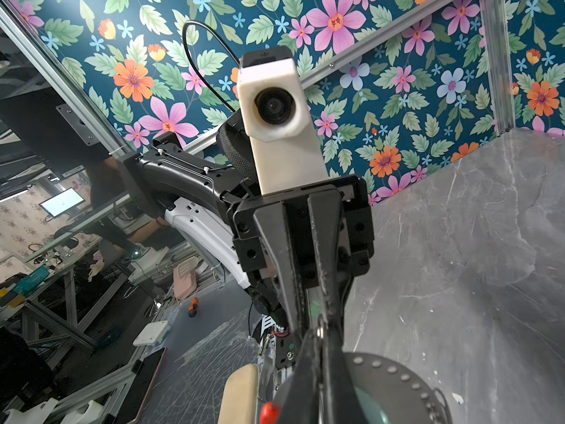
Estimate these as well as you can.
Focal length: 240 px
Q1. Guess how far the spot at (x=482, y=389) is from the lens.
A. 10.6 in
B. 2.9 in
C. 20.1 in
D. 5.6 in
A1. A.

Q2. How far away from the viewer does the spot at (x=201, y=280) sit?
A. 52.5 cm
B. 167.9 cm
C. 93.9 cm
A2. C.

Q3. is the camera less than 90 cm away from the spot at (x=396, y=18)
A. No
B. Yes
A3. B.

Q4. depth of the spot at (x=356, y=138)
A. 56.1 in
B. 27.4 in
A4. B.

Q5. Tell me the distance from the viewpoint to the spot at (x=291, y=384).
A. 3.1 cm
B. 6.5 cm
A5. B.

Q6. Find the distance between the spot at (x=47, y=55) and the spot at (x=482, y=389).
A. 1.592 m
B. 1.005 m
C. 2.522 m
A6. B.

